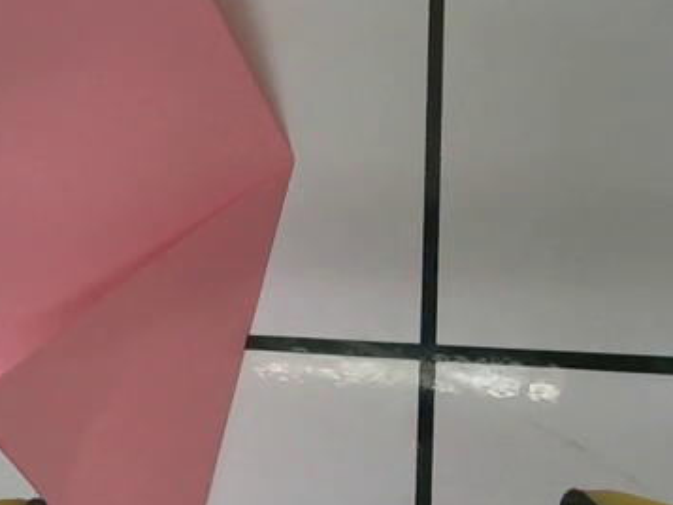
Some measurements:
**Question:** Does point <281, 193> appear closer to the camera than point <641, 153> in this picture? Answer yes or no.
**Answer:** no

**Question:** How far are point <185, 332> and point <221, 129> from each other?
**Answer:** roughly 53 mm

**Question:** what is distance of point <221, 129> to the camera
**Answer:** roughly 190 mm

